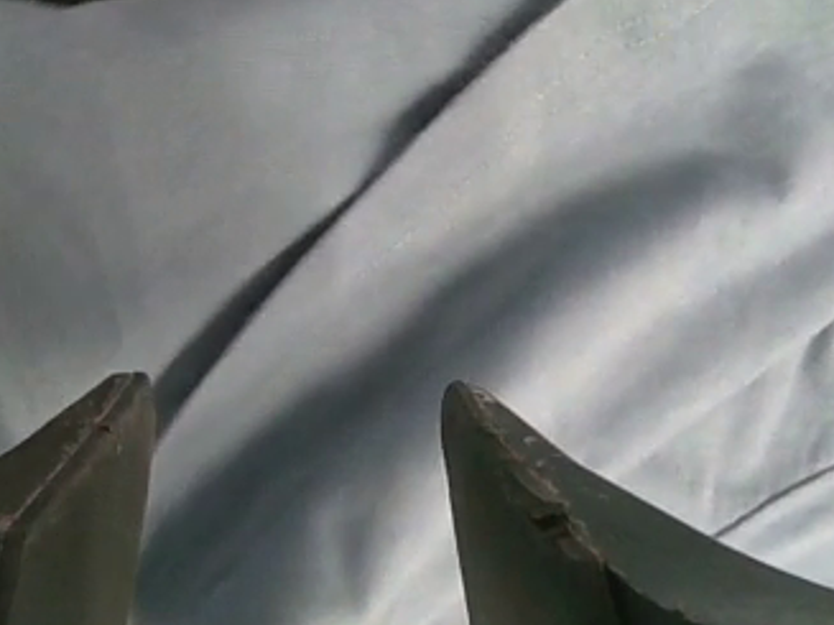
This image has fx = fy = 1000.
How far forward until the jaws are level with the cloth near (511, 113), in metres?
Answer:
approx. 0.063 metres
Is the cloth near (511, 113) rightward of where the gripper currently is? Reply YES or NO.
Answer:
YES
